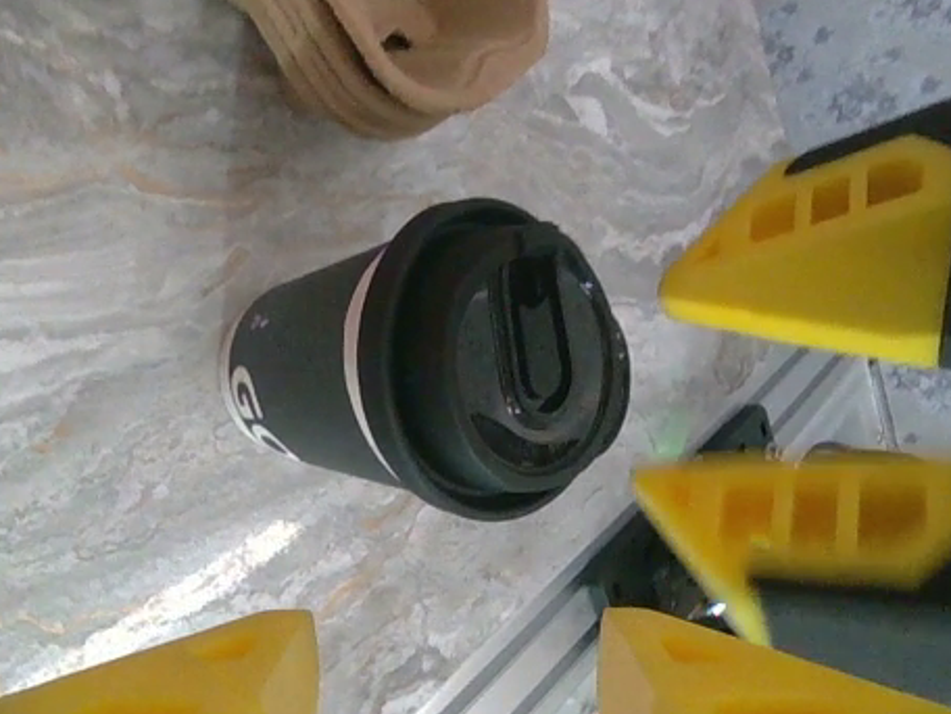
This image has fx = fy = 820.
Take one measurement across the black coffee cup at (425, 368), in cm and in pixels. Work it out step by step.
True span ≈ 8.0 cm
Opposite edges: (365, 251), (502, 518)
Span in pixels = sqrt((502 - 365)^2 + (518 - 251)^2) = 300 px
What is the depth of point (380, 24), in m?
0.30
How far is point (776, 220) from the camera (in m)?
0.17
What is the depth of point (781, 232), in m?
0.17
